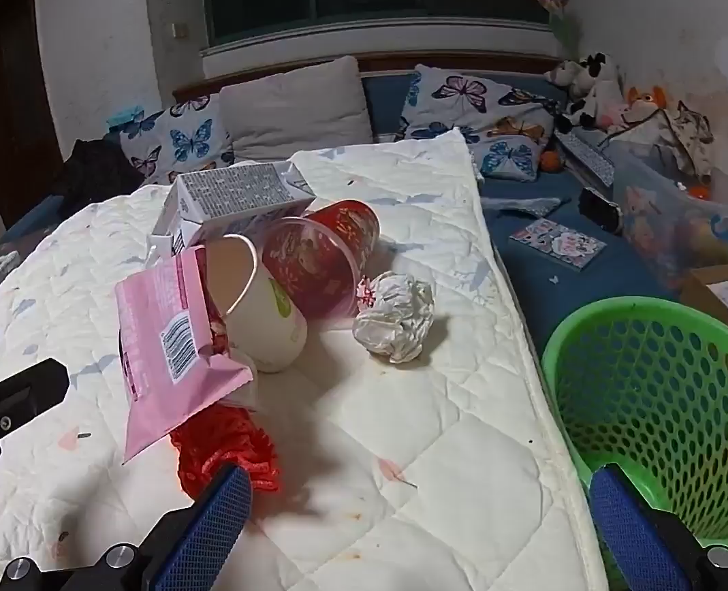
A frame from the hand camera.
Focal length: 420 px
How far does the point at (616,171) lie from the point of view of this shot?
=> Around 38.6in.
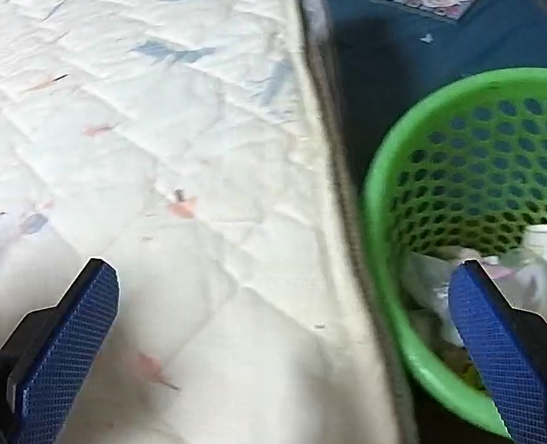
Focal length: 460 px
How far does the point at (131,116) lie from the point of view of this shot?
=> Around 12.3in.
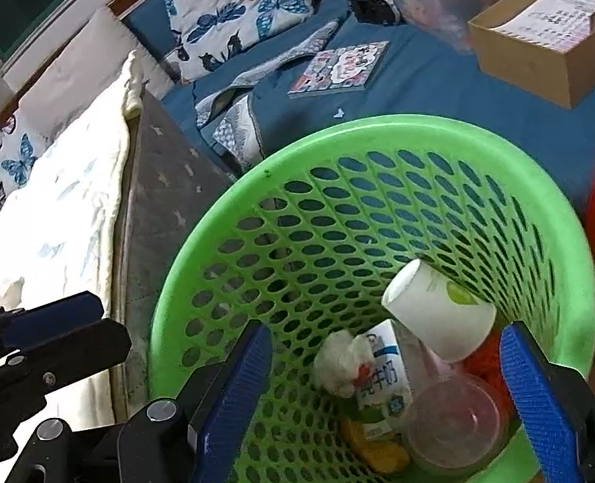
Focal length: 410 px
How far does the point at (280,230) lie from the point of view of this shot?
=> Around 13.1in.
